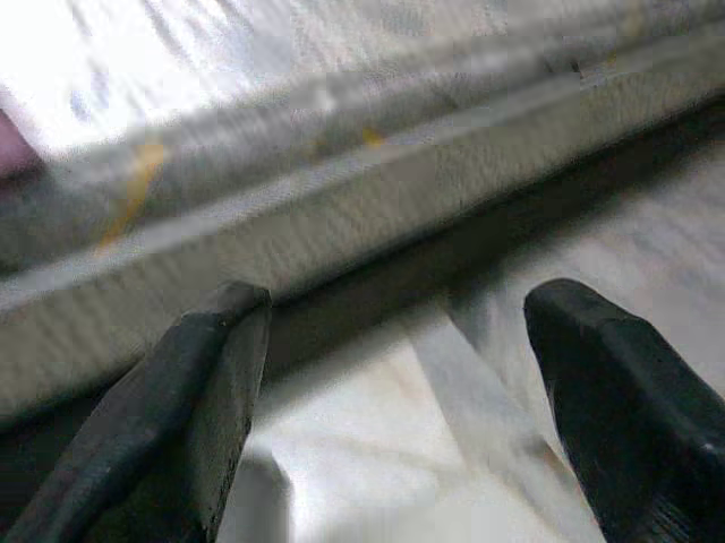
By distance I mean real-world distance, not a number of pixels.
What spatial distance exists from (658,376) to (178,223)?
339 mm

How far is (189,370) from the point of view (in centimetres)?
6.3

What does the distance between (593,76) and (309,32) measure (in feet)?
1.130

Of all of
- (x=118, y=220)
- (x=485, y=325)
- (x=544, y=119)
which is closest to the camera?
(x=118, y=220)

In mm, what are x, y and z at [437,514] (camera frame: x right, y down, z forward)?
(95, 310, 580)

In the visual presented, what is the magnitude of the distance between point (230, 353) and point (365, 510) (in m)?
0.582

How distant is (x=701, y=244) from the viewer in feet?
2.931

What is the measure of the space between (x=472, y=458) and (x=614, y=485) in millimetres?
608

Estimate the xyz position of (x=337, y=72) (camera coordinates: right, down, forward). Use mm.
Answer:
(-22, -168, 394)

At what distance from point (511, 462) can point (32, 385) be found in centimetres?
55.9

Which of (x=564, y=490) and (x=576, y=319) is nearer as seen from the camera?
(x=576, y=319)

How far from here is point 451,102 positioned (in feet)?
1.443

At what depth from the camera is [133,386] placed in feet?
0.201

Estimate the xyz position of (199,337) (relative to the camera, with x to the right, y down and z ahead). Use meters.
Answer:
(-0.024, 0.010, 0.069)

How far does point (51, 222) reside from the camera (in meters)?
0.300

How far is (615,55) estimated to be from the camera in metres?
0.555

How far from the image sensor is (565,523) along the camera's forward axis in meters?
0.590

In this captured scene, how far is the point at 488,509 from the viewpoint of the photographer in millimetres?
587

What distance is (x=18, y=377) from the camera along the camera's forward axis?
13.88 inches

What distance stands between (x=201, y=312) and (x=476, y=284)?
2.523ft

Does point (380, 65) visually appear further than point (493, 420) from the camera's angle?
No

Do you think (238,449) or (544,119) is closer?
(238,449)

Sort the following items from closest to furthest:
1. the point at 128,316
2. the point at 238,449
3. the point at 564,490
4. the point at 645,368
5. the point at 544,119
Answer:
the point at 645,368 → the point at 238,449 → the point at 128,316 → the point at 544,119 → the point at 564,490
